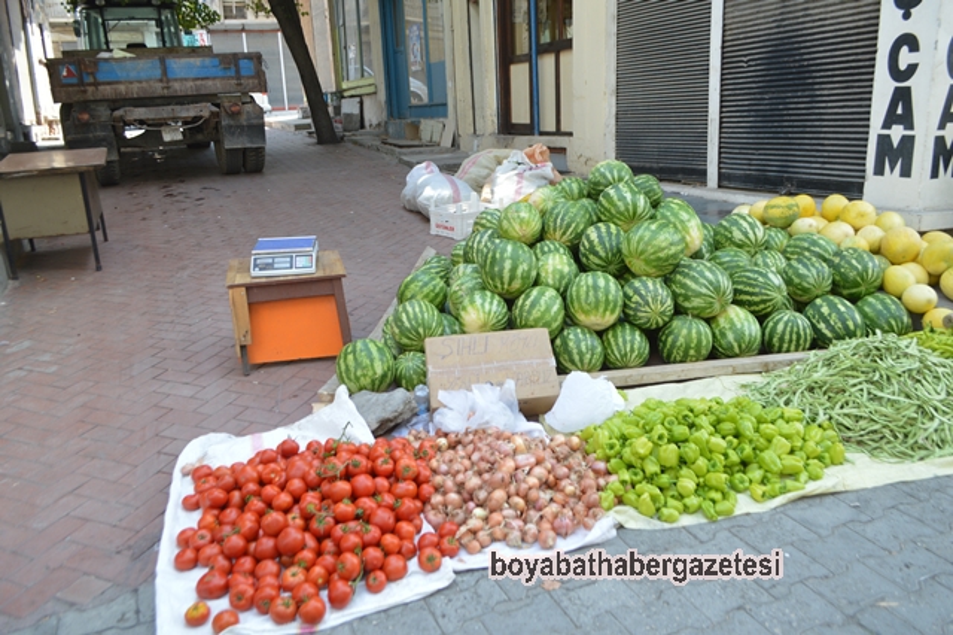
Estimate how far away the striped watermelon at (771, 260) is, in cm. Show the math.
Opposite edges: (754, 254), (785, 265)
Actual span ~ 22.0 cm
Apparent span = sqrt((785 - 754)**2 + (265 - 254)**2) = 33 px
Focal length ~ 710 px
Distance from the camera = focal length * actual span / apparent span = 710 * 22.0 / 33 = 473.3 cm
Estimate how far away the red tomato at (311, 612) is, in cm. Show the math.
Opposite edges: (312, 596), (312, 626)
Actual span ~ 10.3 cm
Apparent span = 626 - 596 = 30 px
Distance from the camera = focal length * actual span / apparent span = 710 * 10.3 / 30 = 243.8 cm
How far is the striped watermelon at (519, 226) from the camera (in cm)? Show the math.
Opposite edges: (497, 224), (542, 224)
Actual span ~ 29.4 cm
Apparent span = 542 - 497 = 45 px
Distance from the camera = focal length * actual span / apparent span = 710 * 29.4 / 45 = 463.9 cm
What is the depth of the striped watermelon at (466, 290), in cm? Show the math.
Opposite edges: (479, 276), (448, 311)
Actual span ~ 29.5 cm
Apparent span = sqrt((479 - 448)**2 + (311 - 276)**2) = 47 px
Distance from the camera = focal length * actual span / apparent span = 710 * 29.5 / 47 = 445.6 cm
